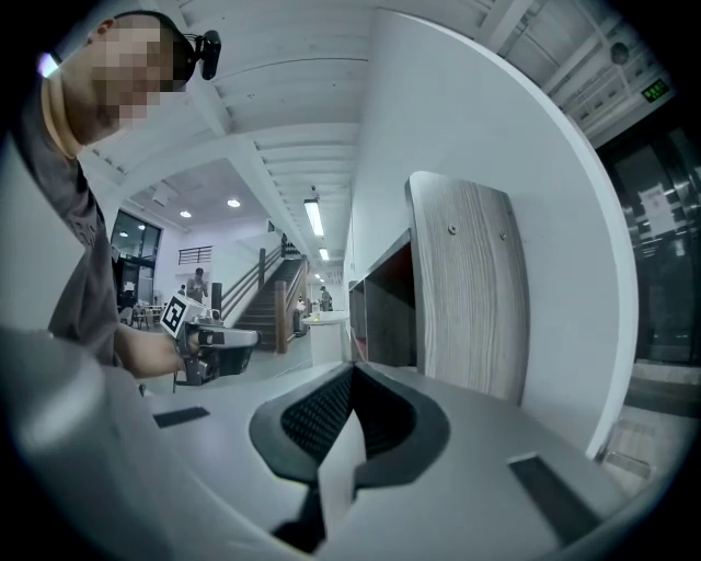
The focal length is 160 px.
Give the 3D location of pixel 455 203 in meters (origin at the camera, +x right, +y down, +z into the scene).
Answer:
(0.090, -0.068, 0.124)

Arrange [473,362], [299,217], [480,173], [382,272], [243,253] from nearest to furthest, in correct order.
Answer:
[473,362] → [480,173] → [382,272] → [299,217] → [243,253]

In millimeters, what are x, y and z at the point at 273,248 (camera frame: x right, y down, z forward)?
(-3095, -1247, 6015)

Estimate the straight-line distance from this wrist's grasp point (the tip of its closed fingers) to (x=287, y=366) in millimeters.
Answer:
2618

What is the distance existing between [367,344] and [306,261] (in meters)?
4.786

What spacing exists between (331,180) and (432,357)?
2.573m

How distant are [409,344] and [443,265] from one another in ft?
0.964

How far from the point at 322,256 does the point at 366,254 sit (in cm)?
371.8

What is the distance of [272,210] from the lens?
241.5cm

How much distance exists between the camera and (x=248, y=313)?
3.783 metres

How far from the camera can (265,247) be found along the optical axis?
17.488 ft

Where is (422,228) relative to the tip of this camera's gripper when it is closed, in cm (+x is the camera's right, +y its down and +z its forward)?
(6.0, -9.3, 1.2)

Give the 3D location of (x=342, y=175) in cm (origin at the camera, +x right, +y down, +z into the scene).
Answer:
(-14.8, -145.6, 208.3)

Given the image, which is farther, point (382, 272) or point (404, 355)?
point (404, 355)

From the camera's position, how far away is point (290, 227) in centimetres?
314.1

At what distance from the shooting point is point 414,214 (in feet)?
0.396

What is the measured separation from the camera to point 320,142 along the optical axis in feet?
4.986

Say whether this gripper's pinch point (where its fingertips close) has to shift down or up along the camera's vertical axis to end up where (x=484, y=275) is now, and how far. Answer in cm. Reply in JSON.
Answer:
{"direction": "up", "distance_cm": 5.7}

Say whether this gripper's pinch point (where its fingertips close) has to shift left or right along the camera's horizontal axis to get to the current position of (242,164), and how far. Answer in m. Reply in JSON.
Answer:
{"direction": "left", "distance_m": 1.198}

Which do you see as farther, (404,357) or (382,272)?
(404,357)

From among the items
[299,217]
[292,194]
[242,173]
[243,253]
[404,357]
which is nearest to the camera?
[404,357]

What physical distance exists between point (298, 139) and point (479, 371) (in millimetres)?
2206

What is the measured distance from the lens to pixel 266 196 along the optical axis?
2.044 meters

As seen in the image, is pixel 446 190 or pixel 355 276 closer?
pixel 446 190

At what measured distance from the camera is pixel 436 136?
253 millimetres

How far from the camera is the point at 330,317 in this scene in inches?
61.97

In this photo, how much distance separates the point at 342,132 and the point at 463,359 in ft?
6.769
